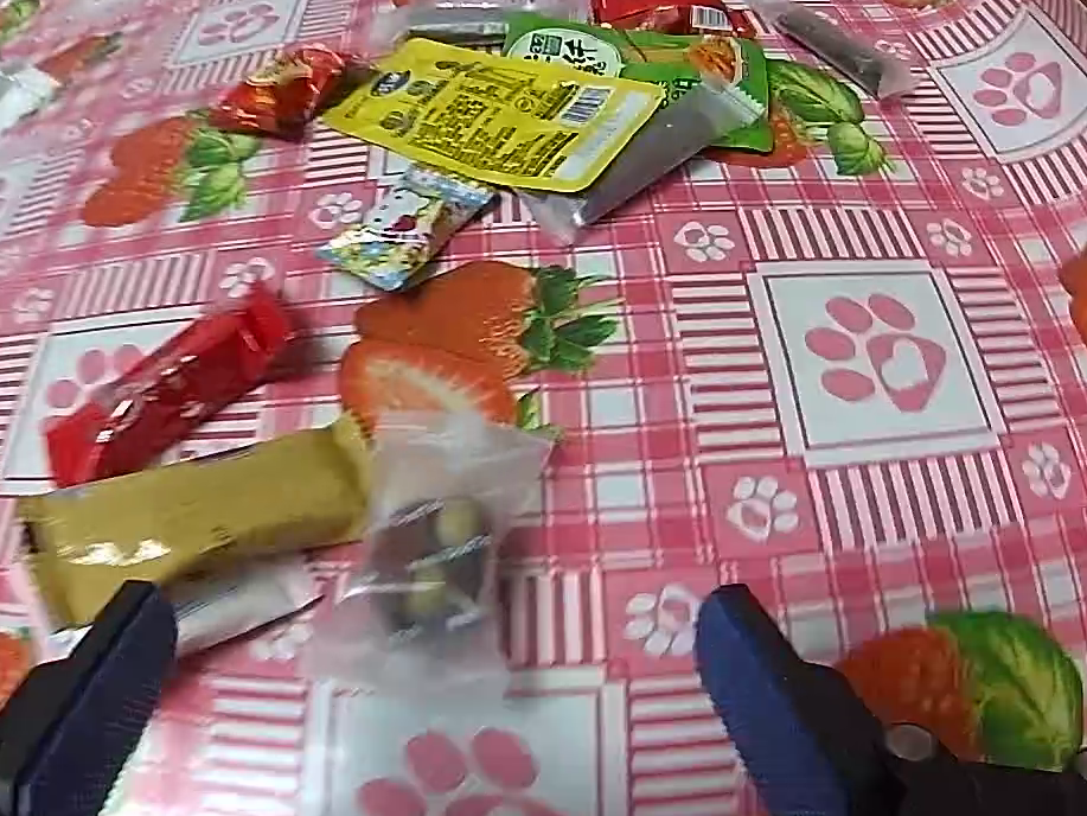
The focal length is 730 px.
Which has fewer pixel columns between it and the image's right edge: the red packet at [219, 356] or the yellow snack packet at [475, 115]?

the yellow snack packet

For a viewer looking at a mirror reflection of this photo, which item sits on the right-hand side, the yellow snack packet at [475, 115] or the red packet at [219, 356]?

the red packet

